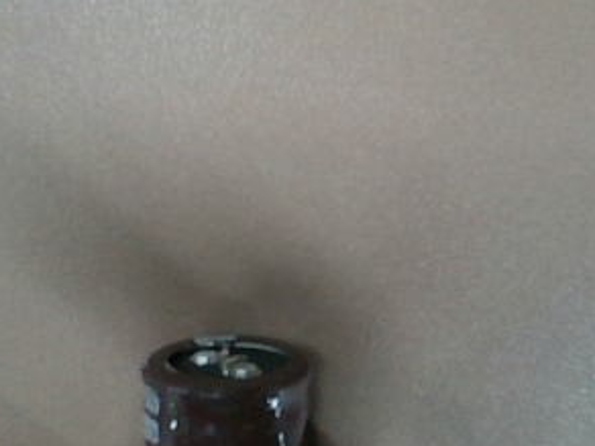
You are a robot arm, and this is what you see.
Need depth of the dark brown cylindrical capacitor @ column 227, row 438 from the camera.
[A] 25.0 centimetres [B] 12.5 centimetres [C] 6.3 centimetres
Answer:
[B] 12.5 centimetres
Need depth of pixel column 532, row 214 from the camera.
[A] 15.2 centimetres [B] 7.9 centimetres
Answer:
[A] 15.2 centimetres
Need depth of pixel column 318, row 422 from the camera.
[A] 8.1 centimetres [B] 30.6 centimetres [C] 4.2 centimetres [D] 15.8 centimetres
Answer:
[D] 15.8 centimetres
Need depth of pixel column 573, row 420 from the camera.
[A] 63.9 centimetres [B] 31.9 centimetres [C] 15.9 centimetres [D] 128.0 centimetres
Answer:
[C] 15.9 centimetres
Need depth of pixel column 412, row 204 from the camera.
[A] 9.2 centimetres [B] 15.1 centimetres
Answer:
[B] 15.1 centimetres
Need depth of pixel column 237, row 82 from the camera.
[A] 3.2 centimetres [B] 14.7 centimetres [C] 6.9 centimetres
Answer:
[B] 14.7 centimetres
